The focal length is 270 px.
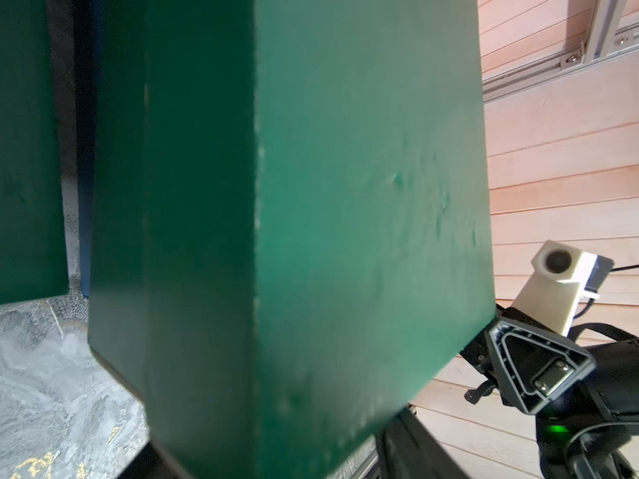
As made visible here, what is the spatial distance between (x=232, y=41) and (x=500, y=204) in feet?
2.493

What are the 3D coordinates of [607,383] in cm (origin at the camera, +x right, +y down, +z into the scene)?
(26.0, 12.3, 27.3)

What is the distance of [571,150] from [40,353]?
859 millimetres

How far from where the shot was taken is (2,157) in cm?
9.0

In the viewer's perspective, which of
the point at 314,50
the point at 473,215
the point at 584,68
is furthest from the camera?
the point at 584,68

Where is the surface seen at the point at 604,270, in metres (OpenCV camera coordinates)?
(0.241, 0.025, 0.258)

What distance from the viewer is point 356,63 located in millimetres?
61

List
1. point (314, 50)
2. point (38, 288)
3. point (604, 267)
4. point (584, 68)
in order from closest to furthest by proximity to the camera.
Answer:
point (314, 50), point (38, 288), point (604, 267), point (584, 68)

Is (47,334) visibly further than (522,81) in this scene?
No

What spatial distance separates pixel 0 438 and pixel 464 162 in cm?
32.2

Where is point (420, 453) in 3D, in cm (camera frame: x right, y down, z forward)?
(2.4, 4.8, 6.7)

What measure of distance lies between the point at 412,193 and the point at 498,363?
22.0cm

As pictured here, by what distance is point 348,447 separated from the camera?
0.061m

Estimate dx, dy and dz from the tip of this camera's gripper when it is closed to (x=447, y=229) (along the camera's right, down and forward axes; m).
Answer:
(0.060, -0.056, 0.019)

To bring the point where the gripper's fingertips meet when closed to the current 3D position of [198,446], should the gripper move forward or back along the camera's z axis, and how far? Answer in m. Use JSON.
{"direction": "back", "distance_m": 0.045}

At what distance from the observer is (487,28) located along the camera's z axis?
0.517 metres

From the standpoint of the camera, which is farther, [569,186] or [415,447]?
[569,186]

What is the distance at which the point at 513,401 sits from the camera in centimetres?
23.3

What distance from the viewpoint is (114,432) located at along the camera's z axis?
201 millimetres

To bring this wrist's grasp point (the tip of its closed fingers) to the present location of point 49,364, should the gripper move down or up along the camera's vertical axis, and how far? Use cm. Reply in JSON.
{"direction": "down", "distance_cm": 3.3}

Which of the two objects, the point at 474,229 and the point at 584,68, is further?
the point at 584,68

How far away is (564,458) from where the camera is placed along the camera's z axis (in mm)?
284

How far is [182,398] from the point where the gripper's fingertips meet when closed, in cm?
5.0

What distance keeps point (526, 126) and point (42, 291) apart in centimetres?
81.6

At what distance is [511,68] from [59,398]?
871mm

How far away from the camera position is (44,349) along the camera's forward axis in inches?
6.77

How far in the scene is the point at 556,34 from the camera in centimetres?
54.4
